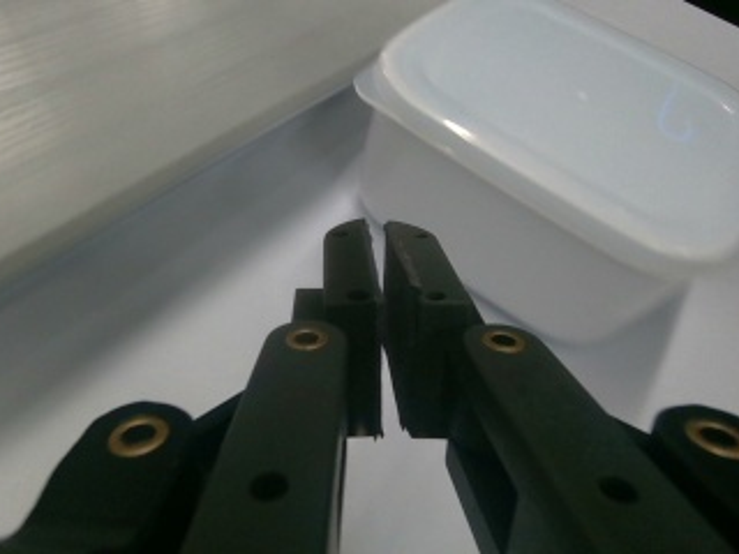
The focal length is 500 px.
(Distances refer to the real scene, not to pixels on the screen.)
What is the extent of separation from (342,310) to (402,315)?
0.01m

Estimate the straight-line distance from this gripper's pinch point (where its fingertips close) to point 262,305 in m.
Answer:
0.08

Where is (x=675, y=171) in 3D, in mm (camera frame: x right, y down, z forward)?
(94, -33, 159)

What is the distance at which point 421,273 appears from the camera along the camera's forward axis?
0.09 metres

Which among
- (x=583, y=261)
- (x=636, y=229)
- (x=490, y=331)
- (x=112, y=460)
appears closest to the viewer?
(x=112, y=460)

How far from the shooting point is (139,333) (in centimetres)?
16.0

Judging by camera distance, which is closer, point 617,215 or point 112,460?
point 112,460

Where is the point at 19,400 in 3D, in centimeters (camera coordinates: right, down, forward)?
(-10.2, 3.6, 14.0)

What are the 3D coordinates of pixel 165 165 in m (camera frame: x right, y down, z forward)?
(-0.076, -0.042, 0.183)

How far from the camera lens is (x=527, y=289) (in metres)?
0.18

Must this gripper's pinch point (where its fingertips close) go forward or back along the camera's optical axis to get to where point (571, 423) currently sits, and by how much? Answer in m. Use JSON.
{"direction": "back", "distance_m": 0.052}

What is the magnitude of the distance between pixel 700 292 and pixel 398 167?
0.15 metres

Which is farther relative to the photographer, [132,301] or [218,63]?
[218,63]

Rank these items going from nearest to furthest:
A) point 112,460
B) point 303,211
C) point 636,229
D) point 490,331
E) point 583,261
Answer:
point 112,460, point 490,331, point 636,229, point 583,261, point 303,211

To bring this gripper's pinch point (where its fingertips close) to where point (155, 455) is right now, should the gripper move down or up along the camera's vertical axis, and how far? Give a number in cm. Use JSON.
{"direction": "down", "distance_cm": 1.8}

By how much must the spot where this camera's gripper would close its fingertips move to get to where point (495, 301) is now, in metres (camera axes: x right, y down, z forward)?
(0.045, 0.007, 0.084)

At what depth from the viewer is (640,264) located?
0.14 meters

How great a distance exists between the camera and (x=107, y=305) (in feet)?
0.53

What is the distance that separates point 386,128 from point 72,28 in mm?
159

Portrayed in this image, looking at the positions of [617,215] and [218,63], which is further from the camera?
[218,63]

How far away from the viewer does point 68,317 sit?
0.16 m

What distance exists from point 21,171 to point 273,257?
9.2 cm

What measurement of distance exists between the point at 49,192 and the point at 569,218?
167 millimetres

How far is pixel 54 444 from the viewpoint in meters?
0.14

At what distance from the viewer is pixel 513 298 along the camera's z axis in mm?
190

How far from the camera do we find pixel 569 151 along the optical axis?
156 millimetres

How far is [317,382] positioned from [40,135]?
0.573ft
